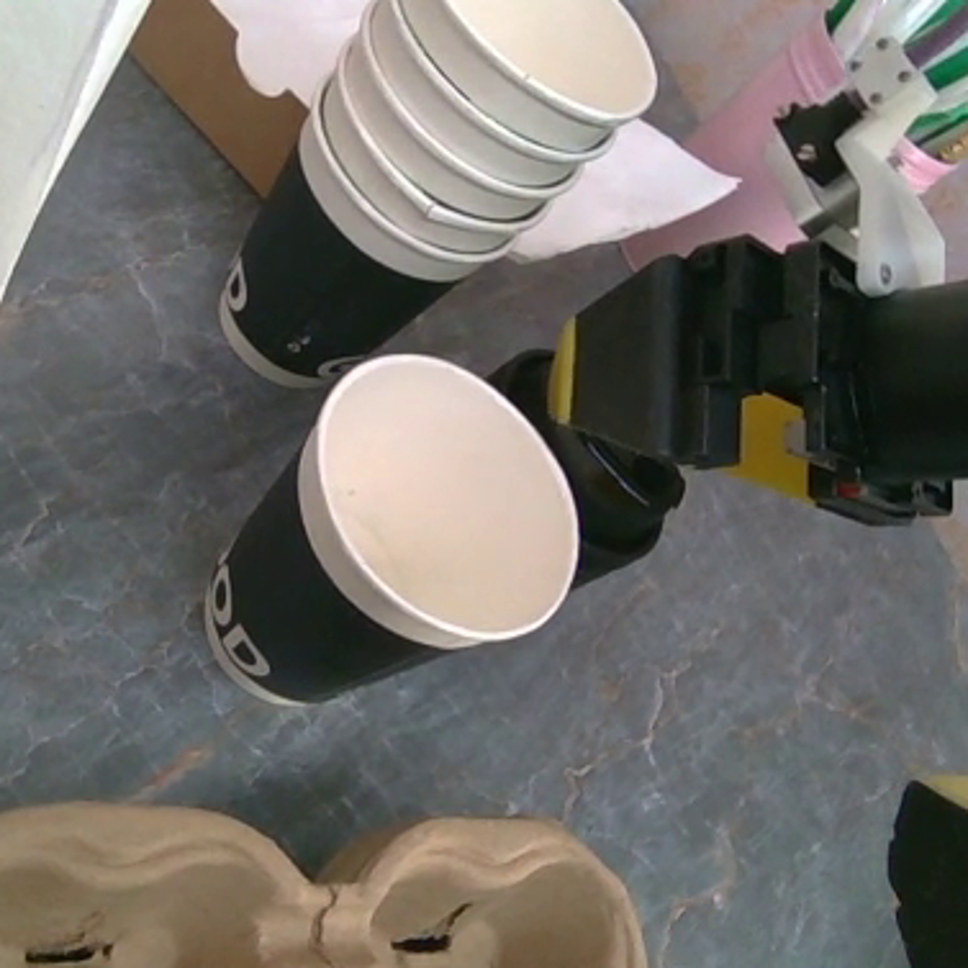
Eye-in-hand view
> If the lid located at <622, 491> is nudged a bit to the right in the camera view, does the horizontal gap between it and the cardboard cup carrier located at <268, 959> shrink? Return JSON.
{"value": "no"}
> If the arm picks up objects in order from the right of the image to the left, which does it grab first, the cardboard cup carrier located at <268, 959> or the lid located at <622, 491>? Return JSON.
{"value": "the lid"}
